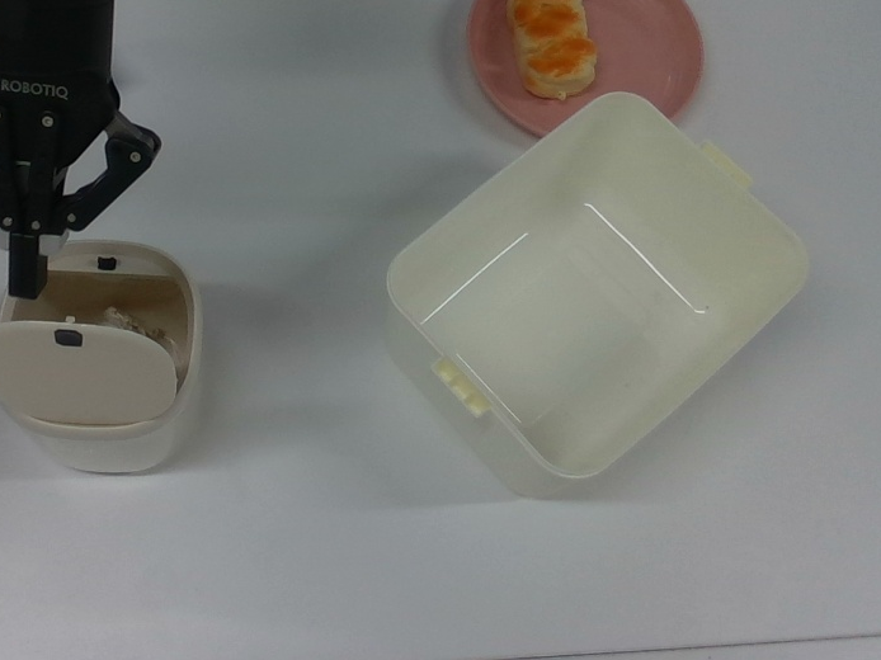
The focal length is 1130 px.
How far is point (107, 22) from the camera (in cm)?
52.9
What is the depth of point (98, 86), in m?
0.54
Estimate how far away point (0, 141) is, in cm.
54.3
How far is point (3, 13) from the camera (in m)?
0.50
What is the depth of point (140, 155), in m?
0.55
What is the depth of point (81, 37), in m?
0.51
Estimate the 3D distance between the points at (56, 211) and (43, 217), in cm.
0.8
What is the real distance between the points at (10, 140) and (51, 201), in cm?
3.6
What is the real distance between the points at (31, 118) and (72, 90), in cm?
2.6
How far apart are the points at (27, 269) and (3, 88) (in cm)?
9.6
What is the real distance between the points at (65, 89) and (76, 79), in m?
0.008
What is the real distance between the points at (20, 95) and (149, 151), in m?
0.07
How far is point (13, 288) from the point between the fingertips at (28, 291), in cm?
1.3
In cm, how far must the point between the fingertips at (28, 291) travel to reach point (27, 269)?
2.1
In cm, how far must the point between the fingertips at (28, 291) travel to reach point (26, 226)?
3.8
